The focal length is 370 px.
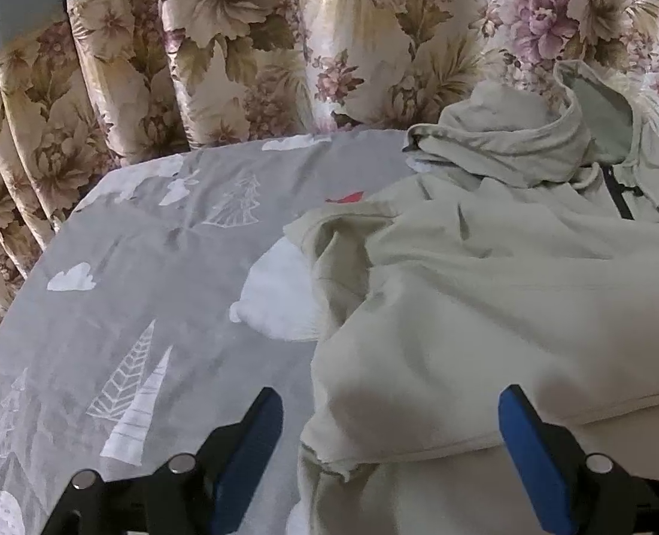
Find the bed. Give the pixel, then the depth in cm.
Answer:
(107, 318), 24.2 cm

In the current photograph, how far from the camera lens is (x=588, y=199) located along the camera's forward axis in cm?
24.4

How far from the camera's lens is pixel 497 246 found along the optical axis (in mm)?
213

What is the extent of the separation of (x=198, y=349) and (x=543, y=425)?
0.19 metres

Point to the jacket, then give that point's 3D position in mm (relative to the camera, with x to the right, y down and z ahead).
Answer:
(538, 318), at (104, 25, 162)

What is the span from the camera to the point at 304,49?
0.38 meters

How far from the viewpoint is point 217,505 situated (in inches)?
2.59

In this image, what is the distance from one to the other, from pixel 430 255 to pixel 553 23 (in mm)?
372

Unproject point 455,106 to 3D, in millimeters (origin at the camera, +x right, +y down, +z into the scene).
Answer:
(99, -135, 271)

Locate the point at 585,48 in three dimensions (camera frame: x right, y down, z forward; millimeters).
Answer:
(331, -315, 347)

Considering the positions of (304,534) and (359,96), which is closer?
(304,534)

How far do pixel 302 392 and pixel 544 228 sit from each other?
181mm

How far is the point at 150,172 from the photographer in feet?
1.33

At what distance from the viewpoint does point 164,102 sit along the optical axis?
473mm

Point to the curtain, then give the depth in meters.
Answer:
[269,48], 0.434 meters

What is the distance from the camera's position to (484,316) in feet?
0.54

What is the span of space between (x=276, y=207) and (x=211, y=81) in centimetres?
22.7

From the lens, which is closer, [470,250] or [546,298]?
[546,298]

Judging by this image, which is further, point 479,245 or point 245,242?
point 245,242

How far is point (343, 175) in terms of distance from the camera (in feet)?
1.07
